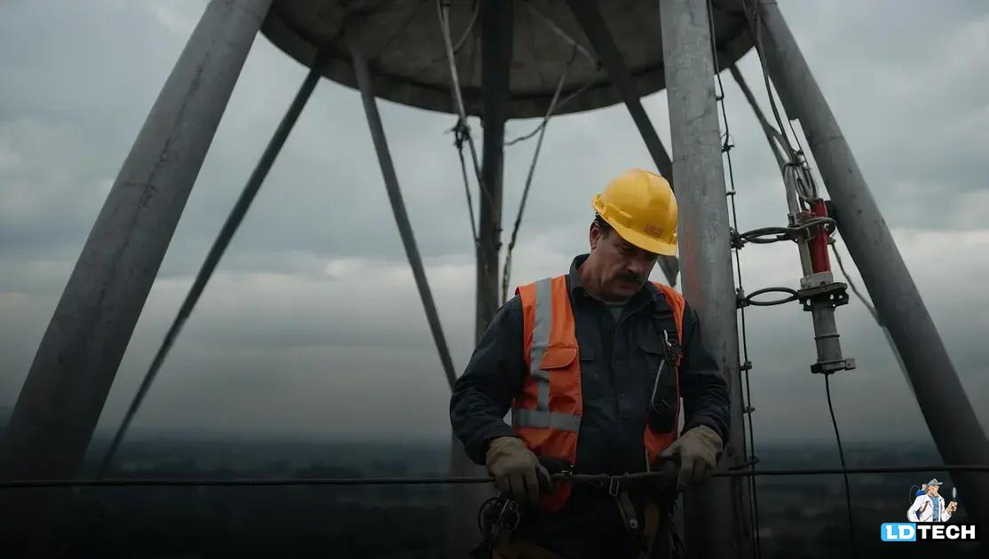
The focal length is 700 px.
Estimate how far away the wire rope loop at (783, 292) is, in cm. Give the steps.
Opposite edges: (744, 299), (798, 293)
Physical span ~ 30.8 cm
Apparent span = sqrt((798 - 744)**2 + (299 - 293)**2) = 54 px
Depth = focal length * physical span / apparent span = 700 * 30.8 / 54 = 399.3 cm
